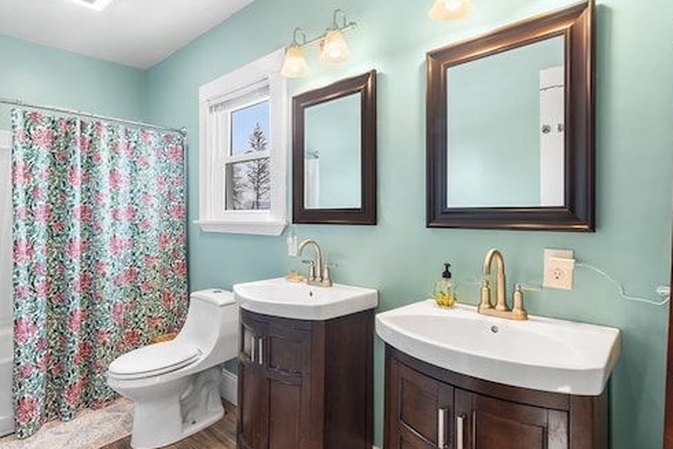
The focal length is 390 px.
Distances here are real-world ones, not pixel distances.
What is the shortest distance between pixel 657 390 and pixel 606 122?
0.81 metres

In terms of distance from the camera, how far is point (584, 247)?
4.31ft

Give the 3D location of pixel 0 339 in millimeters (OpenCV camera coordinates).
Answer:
(-2387, 819, 2686)

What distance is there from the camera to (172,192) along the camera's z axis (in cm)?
298

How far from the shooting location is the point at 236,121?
277 cm

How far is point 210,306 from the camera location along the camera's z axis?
2.37 meters

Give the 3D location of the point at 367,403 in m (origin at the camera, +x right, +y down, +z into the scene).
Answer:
(0.14, 0.81, 1.78)

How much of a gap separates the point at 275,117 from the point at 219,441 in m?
1.88

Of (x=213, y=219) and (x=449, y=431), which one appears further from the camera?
(x=213, y=219)

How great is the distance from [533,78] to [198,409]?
2.44 meters

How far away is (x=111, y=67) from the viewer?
3.36 metres

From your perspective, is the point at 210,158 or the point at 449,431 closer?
the point at 449,431

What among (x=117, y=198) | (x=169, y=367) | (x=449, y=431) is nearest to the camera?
(x=449, y=431)

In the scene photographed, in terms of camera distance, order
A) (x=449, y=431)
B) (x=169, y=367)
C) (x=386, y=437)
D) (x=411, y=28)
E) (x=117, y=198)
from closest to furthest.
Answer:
1. (x=449, y=431)
2. (x=386, y=437)
3. (x=411, y=28)
4. (x=169, y=367)
5. (x=117, y=198)

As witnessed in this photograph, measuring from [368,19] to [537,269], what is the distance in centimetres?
134

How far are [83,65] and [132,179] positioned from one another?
1291 millimetres

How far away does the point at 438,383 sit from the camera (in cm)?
115

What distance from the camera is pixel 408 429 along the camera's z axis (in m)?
1.25

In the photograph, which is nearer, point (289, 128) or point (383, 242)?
point (383, 242)

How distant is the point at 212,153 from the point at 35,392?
1.84 metres

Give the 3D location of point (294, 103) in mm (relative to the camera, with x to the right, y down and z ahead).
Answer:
(-240, -680, 2192)

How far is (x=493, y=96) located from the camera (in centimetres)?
149

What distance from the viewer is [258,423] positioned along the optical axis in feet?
5.58
